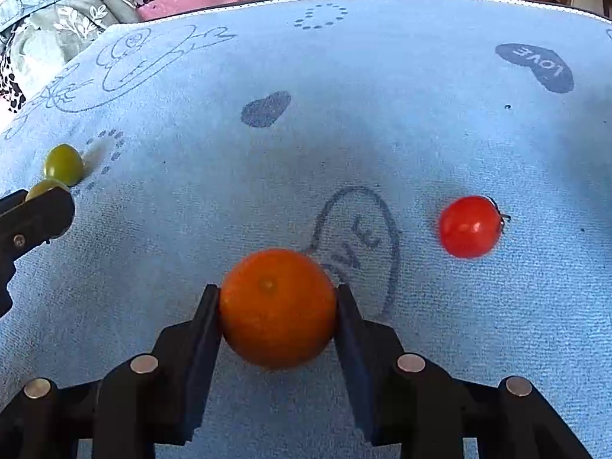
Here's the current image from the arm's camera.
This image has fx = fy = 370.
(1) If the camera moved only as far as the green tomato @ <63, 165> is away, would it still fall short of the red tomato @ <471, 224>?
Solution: no
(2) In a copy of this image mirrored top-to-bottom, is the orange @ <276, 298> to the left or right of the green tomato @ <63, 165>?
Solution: right
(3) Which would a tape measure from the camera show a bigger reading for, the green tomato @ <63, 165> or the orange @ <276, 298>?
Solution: the green tomato
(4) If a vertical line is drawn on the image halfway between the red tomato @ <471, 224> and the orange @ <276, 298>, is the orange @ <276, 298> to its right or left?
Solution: left
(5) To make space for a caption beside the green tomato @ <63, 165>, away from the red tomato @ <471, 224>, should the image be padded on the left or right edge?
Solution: left
